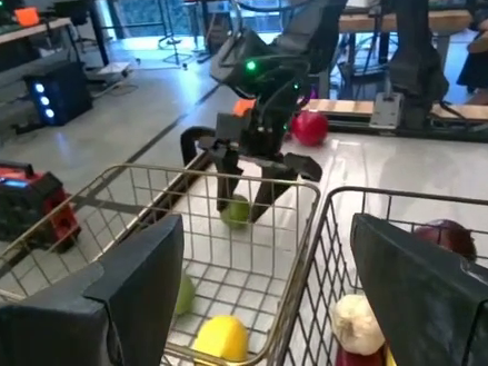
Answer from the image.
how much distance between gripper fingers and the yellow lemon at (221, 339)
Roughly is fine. 26 centimeters
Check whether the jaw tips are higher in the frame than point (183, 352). yes
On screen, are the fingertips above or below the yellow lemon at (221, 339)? above
